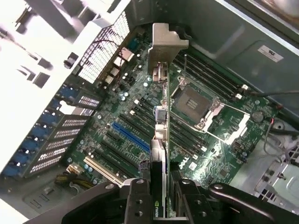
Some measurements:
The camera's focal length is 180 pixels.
delta depth the spot at pixel (262,106) vs the spot at pixel (171,11)? Use a full sentence.
Taking the spot at pixel (171,11) as the reference, the spot at pixel (262,106) is farther away by 5.0 cm.

If I'm looking through this camera, how far away is the spot at pixel (44,154)? Use a full sentence.
The distance between the lens and the spot at pixel (44,154) is 26.3 cm.

what's the real distance the green motherboard at (127,117) to the spot at pixel (36,185)
Use a full sentence.
The distance separating the green motherboard at (127,117) and the spot at pixel (36,185) is roughly 17.7 cm.

How far apart are the spot at pixel (171,11) and the spot at pixel (73,166) in real space, point to point? Use a full sentence.
Going straight from the spot at pixel (171,11) to the spot at pixel (73,166) covers 31.3 cm.

From the viewpoint of this shot, is the green motherboard at (127,117) under 20 cm away?
No.

